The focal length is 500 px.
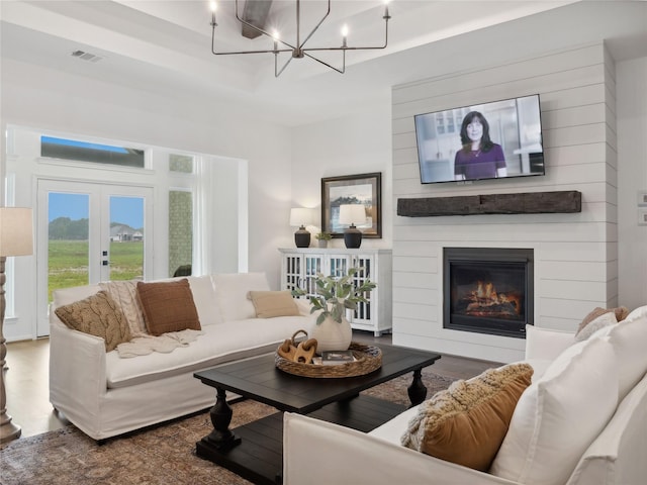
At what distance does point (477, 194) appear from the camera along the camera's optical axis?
15.2 ft

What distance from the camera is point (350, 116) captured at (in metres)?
6.34

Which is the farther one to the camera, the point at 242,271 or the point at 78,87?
the point at 242,271

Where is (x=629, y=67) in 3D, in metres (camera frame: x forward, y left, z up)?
(4.27, -2.62, 1.50)

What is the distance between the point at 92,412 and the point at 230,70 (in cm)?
358

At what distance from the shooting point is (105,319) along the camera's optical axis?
10.4ft

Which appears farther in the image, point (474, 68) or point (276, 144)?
point (276, 144)

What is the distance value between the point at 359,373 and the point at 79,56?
3.62 meters

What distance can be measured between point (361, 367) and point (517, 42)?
9.88 ft

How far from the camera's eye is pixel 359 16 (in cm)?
415

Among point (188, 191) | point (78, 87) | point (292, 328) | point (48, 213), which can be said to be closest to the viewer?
point (292, 328)

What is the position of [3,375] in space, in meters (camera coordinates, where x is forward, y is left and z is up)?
(2.97, 1.91, -0.79)

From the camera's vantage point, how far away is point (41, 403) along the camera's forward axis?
343 centimetres

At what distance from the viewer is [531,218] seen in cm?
431

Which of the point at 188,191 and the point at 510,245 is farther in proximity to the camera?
the point at 188,191

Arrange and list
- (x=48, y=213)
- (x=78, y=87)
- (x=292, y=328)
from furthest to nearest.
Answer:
(x=48, y=213) → (x=78, y=87) → (x=292, y=328)

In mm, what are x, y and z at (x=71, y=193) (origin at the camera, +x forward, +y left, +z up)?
(6004, 3038, 591)

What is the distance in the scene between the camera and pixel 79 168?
6.04 m

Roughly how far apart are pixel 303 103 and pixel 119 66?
2.05 metres

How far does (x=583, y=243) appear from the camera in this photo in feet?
13.3

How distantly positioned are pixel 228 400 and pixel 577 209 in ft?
9.92

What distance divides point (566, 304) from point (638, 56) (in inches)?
85.6

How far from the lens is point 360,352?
291 cm
